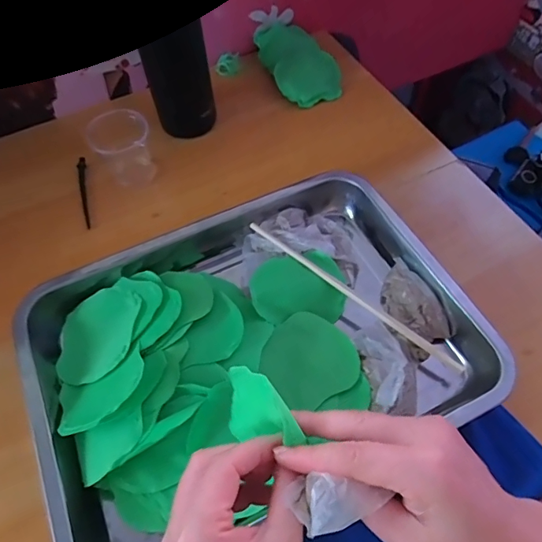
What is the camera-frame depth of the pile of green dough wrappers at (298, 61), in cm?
62.2
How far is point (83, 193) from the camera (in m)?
0.515
